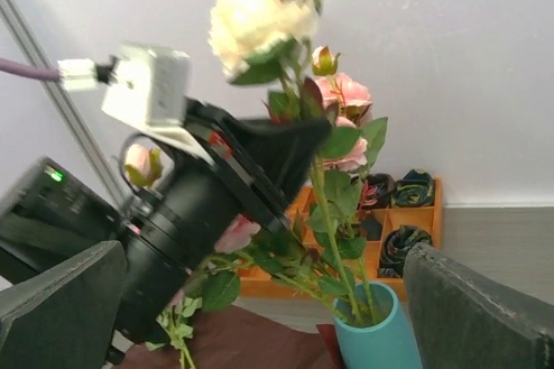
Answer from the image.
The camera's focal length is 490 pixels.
Of the two, the black ribbon located at <416, 185> and the teal vase located at <379, 348>, the one nearest the camera is the teal vase.
The physical width of the black ribbon located at <416, 185> comes out to 7 cm.
The straight-line distance between the black ribbon located at <416, 185> and the teal vase located at <379, 348> is 45 cm.
